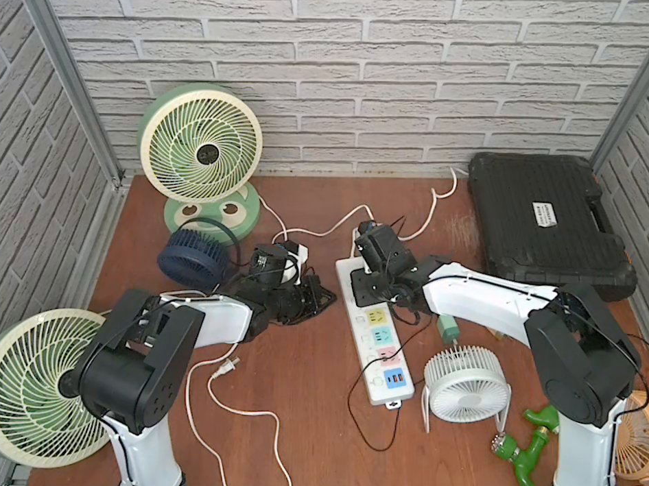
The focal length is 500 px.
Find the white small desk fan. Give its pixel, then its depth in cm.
(464, 384), 77.1 cm
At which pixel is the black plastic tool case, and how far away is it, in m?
(543, 222), 1.045 m
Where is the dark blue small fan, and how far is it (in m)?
(199, 248), 1.042 m
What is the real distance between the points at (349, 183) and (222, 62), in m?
0.41
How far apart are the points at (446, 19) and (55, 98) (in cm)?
79.5
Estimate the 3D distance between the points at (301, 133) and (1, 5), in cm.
60.9
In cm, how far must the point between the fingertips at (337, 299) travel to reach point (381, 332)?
10.2
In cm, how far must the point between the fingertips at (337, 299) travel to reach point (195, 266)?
27.6
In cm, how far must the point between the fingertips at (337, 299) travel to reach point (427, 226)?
29.7
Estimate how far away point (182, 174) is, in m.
0.95
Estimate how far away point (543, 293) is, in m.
0.56
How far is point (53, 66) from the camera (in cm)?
99.3
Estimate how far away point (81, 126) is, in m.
1.11
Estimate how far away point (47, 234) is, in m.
0.99
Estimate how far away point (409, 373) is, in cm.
88.3
